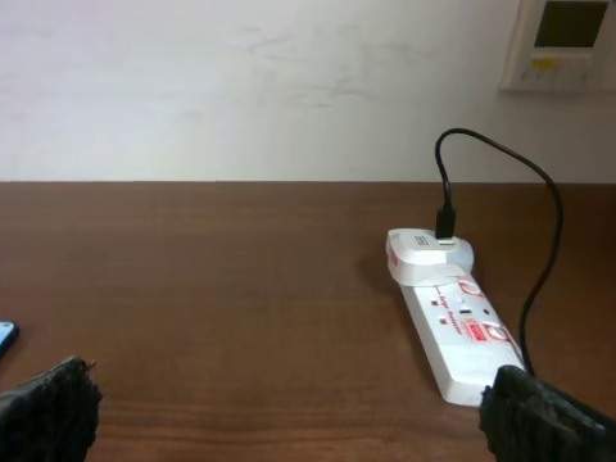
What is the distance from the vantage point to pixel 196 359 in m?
0.320

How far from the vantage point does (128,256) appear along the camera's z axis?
1.445 feet

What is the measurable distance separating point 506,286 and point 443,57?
32.0cm

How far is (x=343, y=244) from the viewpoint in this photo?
0.479 m

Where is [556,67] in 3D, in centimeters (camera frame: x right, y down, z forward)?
(32.9, -21.7, 55.9)

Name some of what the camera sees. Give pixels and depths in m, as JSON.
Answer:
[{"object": "plain white wall", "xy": [195, 77], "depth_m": 0.550}, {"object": "small control panel", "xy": [569, 41], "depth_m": 0.544}]

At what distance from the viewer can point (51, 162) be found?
0.588 metres

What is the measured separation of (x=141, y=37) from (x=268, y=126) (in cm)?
19.7

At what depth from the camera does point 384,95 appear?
0.579 m

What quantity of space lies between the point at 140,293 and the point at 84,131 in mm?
312

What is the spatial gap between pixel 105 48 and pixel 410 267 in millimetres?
467

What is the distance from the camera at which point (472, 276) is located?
43.3 cm

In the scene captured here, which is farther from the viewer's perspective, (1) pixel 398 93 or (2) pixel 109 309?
(1) pixel 398 93

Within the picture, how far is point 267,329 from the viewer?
0.353m

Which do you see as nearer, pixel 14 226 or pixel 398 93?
pixel 14 226

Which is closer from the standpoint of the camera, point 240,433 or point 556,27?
point 240,433

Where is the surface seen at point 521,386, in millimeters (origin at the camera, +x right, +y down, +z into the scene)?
(43, 31, 84)

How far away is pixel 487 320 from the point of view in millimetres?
336
